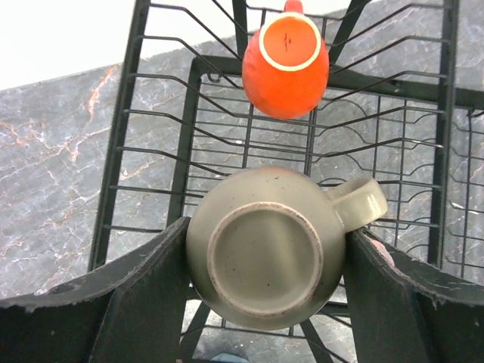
For the orange cup at (285,64) and the beige cup at (269,226), which is farther from the camera?
(A) the beige cup
(B) the orange cup
(B)
How much is the distance from the beige cup at (269,226) to the orange cup at (285,64)?
(A) 4.8 inches
(B) 9.4 inches
(A)
What would you say the width of the beige cup at (269,226) is?
(A) 2.2 inches
(B) 3.3 inches
(A)
